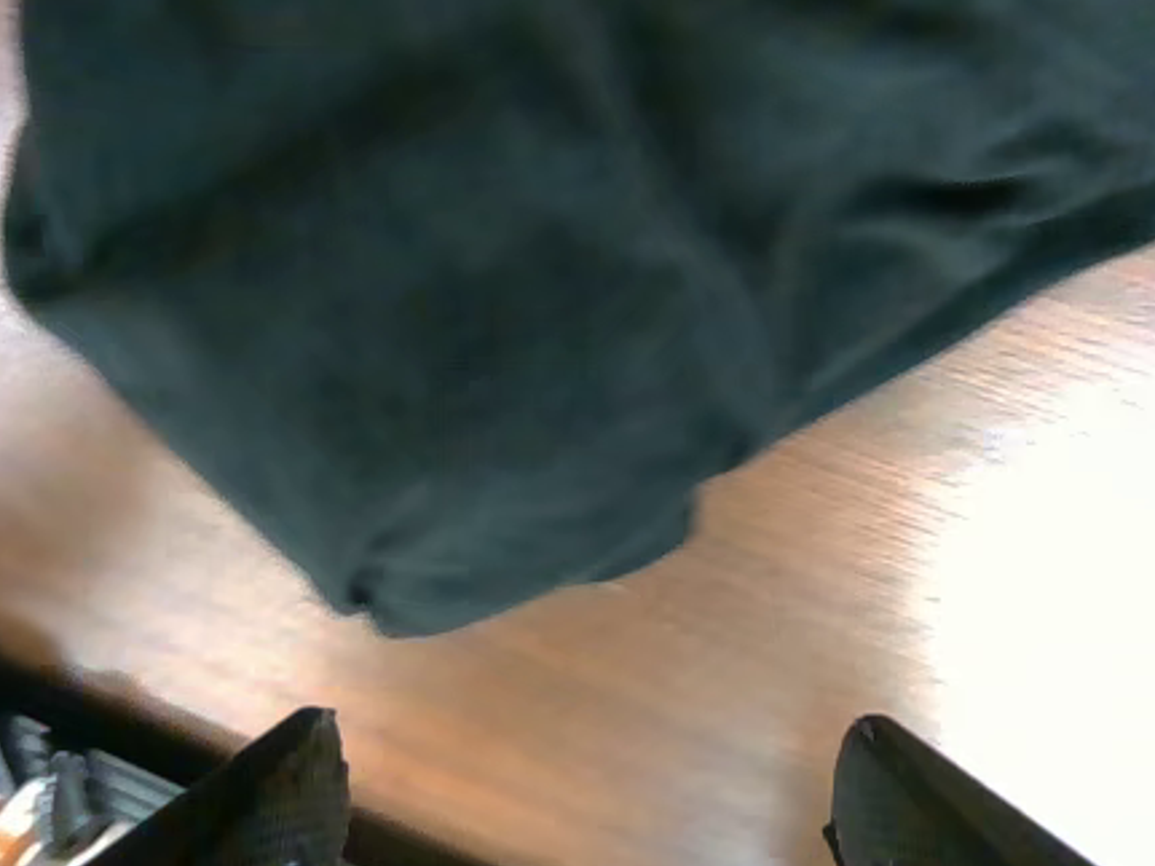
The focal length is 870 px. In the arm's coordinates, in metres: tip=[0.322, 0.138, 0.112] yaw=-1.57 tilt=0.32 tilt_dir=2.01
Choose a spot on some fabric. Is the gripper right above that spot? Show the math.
Fabric: at (481, 229)
Spot straight below the gripper: (748, 320)
Gap right in the picture ≈ -0.059 m
Gap up in the picture ≈ 0.017 m
Picture right, in the arm's axes = (cos(yaw), sin(yaw)) = (cos(-1.57), sin(-1.57)) = (0.001, -1.000)
Picture up, in the arm's axes = (-sin(yaw), cos(yaw)) = (1.000, 0.001)
Move = gap right × picture right + gap up × picture up = -0.059 × (0.001, -1.000) + 0.017 × (1.000, 0.001) = (0.017, 0.059) m
Goal = tip + move = (0.322, 0.138) + (0.017, 0.059) = (0.339, 0.197) m
Distance to move = √(0.017² + 0.059²) = 0.061 m
Lined up (within 0.02 m)? 0.061 ≥ 0.02, so no
